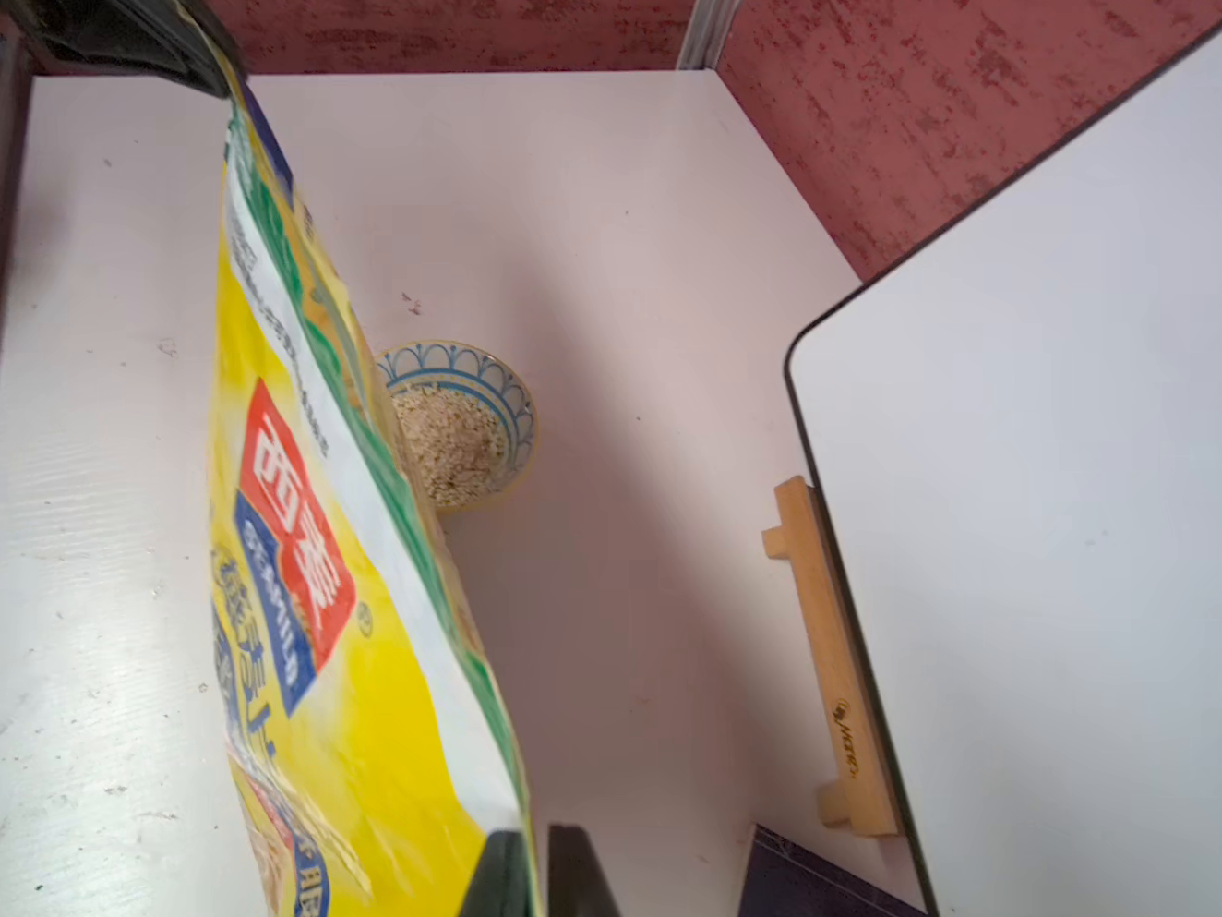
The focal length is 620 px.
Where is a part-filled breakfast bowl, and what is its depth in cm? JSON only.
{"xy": [462, 401], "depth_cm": 41.2}
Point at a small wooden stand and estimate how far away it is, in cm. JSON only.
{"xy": [856, 802], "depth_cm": 31.2}
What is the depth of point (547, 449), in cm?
44.6
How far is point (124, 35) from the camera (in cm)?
20.5
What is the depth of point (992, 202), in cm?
34.8
